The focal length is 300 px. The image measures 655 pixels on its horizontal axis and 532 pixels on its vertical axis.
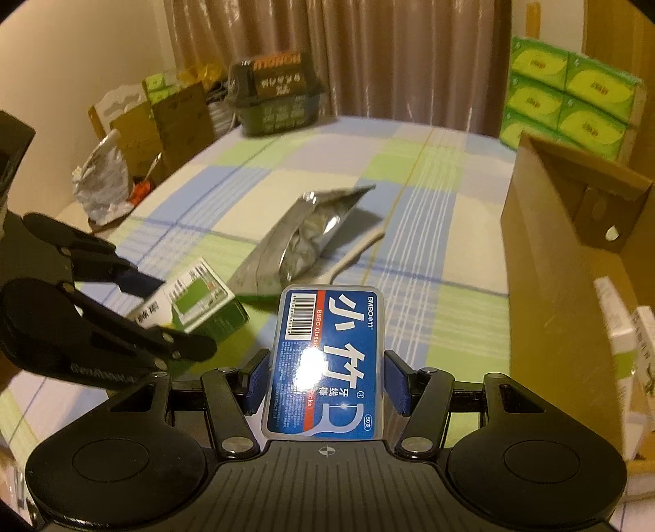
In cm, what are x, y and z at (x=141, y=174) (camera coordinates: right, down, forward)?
(-74.2, -43.6, 104.0)

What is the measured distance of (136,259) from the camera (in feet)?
1.17

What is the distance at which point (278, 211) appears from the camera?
0.40 m

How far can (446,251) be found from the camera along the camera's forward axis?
323 mm

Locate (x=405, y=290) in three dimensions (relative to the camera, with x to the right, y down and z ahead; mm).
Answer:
(79, 9, 290)

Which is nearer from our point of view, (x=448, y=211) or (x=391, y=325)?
(x=391, y=325)

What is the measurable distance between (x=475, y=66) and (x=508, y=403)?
1.43 m

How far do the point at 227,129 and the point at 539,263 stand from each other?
60.62 inches

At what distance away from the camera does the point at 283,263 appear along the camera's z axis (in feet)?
0.85

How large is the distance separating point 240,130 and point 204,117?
751mm

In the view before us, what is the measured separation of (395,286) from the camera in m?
0.29

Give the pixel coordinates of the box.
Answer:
(626,348)

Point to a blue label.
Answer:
[330, 364]

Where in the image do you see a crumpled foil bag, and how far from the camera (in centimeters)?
(102, 184), 90.4 centimeters

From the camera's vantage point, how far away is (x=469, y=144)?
51.8cm

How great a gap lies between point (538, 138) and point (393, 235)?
20.9 cm

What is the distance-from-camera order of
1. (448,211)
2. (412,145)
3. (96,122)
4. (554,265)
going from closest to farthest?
1. (554,265)
2. (448,211)
3. (412,145)
4. (96,122)

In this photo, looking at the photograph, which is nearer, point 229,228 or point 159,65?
point 229,228

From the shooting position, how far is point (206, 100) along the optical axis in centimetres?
116.8

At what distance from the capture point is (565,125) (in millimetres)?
358
